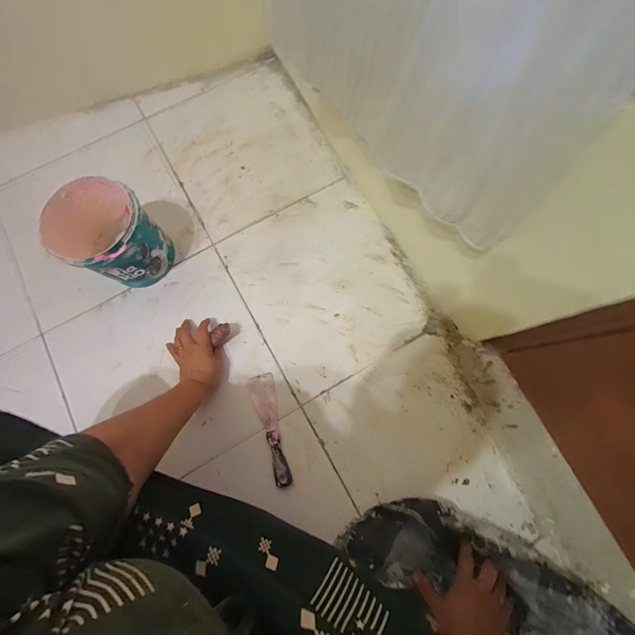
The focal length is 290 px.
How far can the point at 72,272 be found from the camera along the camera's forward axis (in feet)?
1.991

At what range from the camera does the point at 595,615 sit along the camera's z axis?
0.446m

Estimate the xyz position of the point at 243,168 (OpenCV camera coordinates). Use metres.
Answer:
(-0.174, -0.349, 0.691)

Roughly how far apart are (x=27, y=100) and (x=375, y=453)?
1433mm

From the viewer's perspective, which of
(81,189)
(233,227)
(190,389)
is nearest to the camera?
(190,389)

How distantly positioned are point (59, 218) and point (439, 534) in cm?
85.0

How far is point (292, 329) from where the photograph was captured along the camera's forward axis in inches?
23.51

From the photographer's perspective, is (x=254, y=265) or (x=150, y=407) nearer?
(x=150, y=407)

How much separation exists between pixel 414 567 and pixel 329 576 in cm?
23.9

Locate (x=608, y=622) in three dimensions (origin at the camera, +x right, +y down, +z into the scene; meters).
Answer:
(0.446, 0.467, 0.450)

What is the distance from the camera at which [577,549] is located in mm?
481

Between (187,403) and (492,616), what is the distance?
0.544 meters

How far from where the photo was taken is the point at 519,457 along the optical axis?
517mm

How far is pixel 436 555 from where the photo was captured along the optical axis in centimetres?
48.3

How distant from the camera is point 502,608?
0.433 meters

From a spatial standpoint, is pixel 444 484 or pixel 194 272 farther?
pixel 194 272

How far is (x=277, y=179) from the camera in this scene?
26.95 inches

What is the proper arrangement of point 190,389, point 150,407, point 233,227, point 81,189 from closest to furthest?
point 150,407 < point 190,389 < point 81,189 < point 233,227

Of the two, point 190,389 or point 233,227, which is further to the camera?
point 233,227

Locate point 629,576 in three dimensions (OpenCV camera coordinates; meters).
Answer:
(0.482, 0.399, 0.454)

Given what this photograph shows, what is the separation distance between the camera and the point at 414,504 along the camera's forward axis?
51.8cm

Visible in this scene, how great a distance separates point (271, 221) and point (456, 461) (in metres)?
0.603

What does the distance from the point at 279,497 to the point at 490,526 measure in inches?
13.99
